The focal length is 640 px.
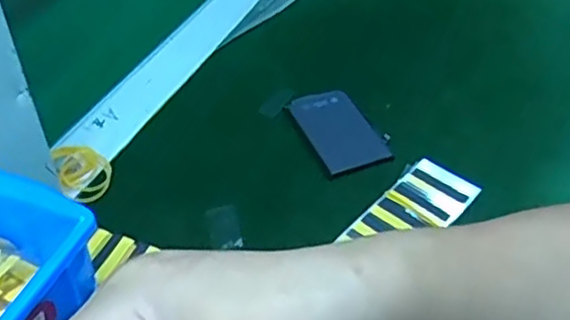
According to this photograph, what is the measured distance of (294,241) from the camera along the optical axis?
386 mm

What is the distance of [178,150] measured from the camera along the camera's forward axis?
44.2cm

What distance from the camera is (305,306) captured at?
21.0 cm

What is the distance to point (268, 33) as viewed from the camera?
0.549 m

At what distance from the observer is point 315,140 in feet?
1.458

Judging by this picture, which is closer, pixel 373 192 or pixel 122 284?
pixel 122 284

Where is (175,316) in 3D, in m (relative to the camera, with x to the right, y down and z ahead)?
(-0.033, 0.048, 0.203)

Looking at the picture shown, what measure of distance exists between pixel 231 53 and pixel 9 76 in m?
0.219

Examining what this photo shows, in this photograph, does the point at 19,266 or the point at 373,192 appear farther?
the point at 373,192

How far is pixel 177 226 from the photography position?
389mm

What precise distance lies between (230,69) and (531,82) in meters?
0.246

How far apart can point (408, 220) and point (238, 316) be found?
0.201 metres

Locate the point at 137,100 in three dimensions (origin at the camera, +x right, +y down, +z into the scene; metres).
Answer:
(-0.107, -0.043, 0.479)

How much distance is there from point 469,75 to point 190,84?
22.3cm

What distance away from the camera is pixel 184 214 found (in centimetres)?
39.7

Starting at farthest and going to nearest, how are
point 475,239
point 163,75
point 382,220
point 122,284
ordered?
point 163,75 → point 382,220 → point 475,239 → point 122,284

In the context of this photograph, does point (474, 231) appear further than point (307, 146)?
No

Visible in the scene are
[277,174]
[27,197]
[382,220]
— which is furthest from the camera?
[277,174]

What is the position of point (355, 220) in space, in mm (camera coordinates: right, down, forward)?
(43, 37, 391)

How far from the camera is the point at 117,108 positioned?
1.546 ft

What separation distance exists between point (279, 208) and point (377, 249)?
16.4 centimetres

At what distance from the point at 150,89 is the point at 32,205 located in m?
0.186

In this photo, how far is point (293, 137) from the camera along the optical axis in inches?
17.63
